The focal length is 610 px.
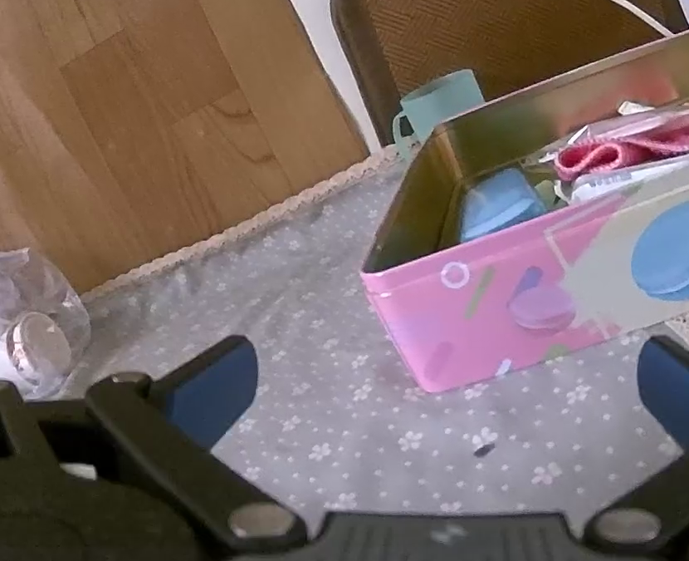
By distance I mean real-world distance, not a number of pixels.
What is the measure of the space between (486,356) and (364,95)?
0.409 m

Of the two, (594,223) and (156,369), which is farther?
(156,369)

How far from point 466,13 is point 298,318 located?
0.345 meters

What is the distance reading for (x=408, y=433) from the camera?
0.278 m

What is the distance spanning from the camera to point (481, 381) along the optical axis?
28.4 cm

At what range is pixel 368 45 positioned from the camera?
1.922 feet

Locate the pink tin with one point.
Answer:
[667, 259]

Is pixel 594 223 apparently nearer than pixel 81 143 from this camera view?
Yes

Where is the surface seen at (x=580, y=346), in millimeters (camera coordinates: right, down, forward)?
(105, 32, 263)

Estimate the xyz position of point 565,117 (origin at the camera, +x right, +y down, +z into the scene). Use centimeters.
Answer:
(19.0, -14.0, 49.5)

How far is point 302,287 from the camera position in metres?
0.534

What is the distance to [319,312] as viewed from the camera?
46.2cm

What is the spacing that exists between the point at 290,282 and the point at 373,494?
1.077 ft

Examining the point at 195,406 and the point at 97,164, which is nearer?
the point at 195,406

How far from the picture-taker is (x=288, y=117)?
63.2 centimetres

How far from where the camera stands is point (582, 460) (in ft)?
0.694

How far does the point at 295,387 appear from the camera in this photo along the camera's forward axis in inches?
14.50

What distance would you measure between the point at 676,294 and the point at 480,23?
1.391 ft
